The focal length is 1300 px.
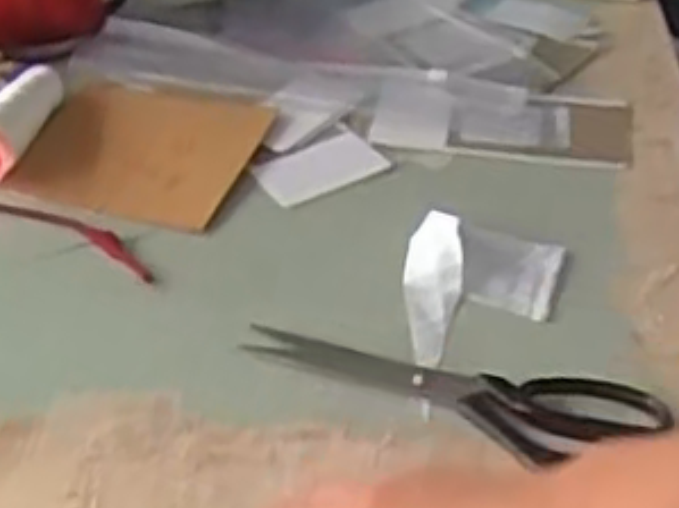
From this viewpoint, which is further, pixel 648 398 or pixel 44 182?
pixel 44 182

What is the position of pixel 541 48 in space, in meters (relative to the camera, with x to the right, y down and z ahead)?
(0.138, -0.142, 0.917)

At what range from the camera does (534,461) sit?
0.640 metres

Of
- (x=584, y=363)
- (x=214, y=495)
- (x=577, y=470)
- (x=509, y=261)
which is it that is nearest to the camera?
(x=577, y=470)

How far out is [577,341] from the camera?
70.0 cm

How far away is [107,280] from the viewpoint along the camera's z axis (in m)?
0.741

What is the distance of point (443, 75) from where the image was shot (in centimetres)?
88.4

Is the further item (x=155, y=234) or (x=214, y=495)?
(x=155, y=234)

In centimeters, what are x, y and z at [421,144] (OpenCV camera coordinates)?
(5.2, -7.0, 84.1)

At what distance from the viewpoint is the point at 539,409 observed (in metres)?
0.662

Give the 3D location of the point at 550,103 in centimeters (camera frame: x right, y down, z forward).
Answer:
(13.7, -9.9, 87.3)

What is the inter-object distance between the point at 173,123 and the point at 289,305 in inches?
7.25

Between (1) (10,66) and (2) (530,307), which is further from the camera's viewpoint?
(1) (10,66)

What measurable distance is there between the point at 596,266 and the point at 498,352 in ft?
0.337

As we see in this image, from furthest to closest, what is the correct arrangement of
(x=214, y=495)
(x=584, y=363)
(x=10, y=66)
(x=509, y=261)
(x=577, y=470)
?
(x=10, y=66)
(x=509, y=261)
(x=584, y=363)
(x=214, y=495)
(x=577, y=470)

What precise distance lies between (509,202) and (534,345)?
0.125 meters

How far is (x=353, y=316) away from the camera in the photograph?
2.358 feet

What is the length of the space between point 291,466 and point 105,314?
0.534ft

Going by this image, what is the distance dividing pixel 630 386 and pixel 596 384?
1.7 cm

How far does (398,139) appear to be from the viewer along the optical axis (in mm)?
842

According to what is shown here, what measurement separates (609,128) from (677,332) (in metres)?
0.189

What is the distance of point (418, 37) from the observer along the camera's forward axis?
914 mm

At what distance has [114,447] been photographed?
0.637m
